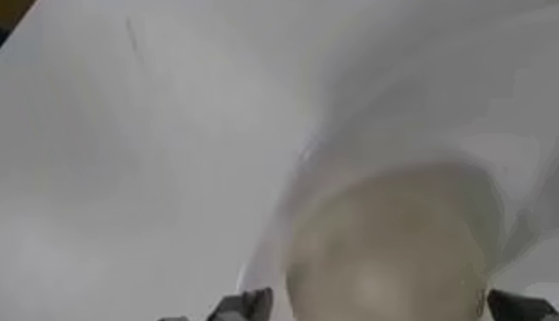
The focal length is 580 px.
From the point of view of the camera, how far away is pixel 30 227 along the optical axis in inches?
11.76

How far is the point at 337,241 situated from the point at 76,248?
133mm

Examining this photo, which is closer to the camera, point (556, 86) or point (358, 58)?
point (556, 86)

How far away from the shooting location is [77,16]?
0.917 feet

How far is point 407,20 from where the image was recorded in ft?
0.798

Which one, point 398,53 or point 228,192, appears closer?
point 398,53

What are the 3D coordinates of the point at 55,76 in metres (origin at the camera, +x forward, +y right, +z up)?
(0.286, -0.103, 0.039)

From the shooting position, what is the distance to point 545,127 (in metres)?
0.225

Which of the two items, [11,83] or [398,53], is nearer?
[398,53]

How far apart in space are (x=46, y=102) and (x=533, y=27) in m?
0.220

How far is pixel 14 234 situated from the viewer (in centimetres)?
30.1

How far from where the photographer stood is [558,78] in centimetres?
21.8

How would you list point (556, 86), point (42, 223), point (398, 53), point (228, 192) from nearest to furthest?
point (556, 86) → point (398, 53) → point (228, 192) → point (42, 223)

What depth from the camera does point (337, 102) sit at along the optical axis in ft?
0.835

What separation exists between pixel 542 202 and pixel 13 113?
0.246 meters

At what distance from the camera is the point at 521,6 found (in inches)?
9.09

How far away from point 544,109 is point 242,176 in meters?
0.134

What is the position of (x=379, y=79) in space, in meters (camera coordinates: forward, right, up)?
(0.249, 0.044, 0.035)

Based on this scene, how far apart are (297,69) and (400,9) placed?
0.051m

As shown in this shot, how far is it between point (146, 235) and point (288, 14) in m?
0.122

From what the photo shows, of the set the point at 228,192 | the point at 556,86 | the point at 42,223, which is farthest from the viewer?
the point at 42,223

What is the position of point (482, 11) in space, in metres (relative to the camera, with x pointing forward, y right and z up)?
(0.235, 0.085, 0.062)

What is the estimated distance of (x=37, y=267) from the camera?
0.301 metres
